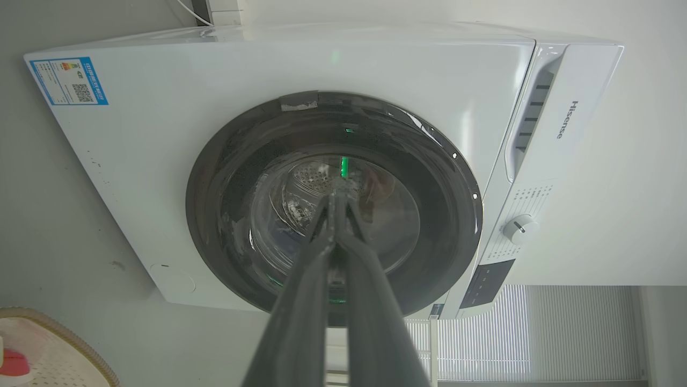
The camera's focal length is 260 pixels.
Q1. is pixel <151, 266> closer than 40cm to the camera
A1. no

